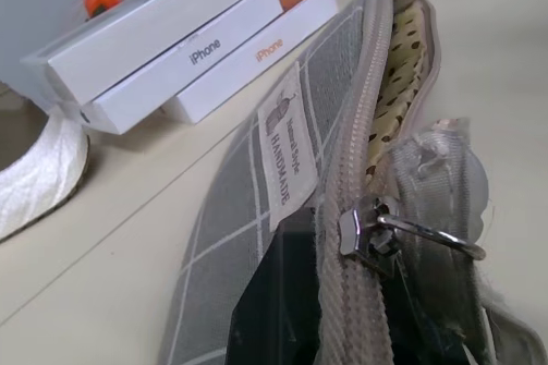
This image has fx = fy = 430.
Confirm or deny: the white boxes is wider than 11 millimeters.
yes
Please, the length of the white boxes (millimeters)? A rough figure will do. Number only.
176
